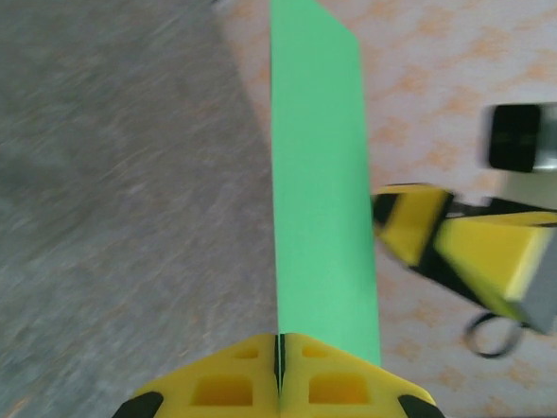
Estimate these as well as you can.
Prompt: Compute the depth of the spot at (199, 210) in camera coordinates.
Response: Around 50.3 centimeters

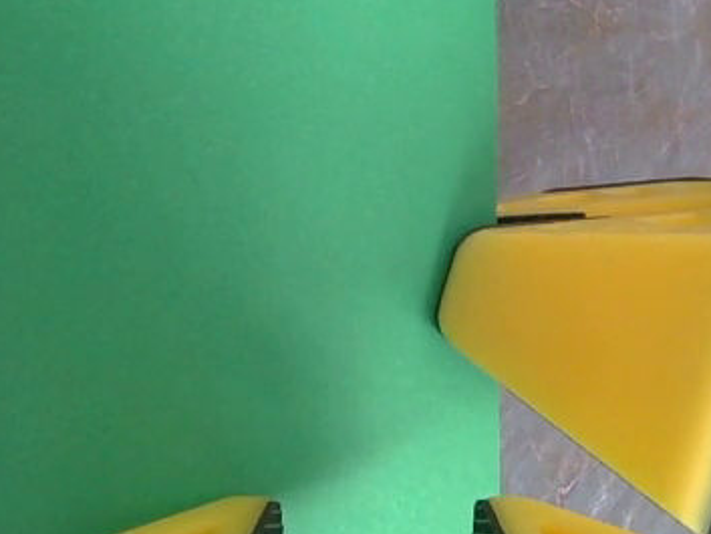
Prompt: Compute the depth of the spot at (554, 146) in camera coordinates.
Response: Around 23.2 centimeters

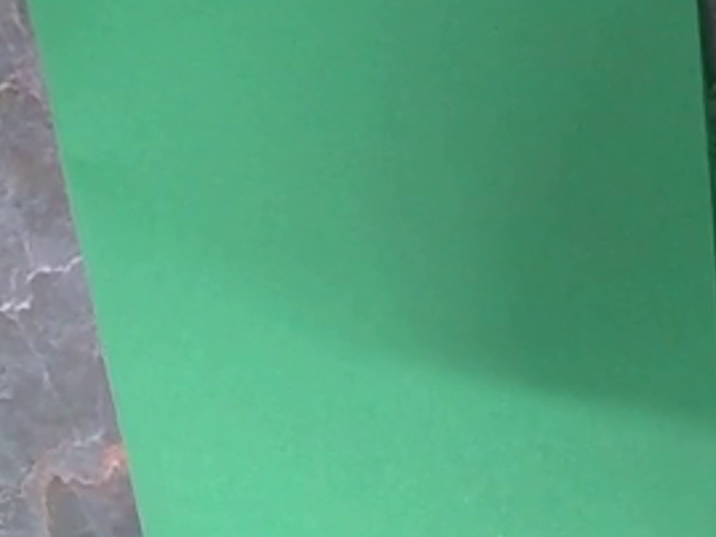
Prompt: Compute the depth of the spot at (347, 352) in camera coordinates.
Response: Around 12.9 centimeters

